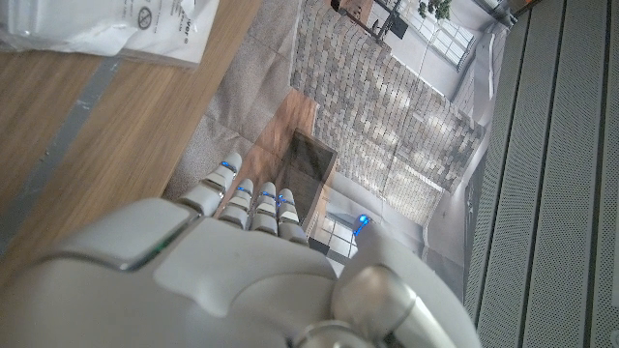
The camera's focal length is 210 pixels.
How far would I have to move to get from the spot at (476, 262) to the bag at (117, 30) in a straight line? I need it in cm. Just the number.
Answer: 177.6
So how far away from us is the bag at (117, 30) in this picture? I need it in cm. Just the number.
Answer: 16.6
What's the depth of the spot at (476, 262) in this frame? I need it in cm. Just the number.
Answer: 133.0
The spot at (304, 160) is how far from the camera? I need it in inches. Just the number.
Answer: 20.8
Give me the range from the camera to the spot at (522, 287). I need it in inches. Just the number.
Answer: 42.8
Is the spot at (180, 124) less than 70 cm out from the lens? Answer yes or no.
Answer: Yes
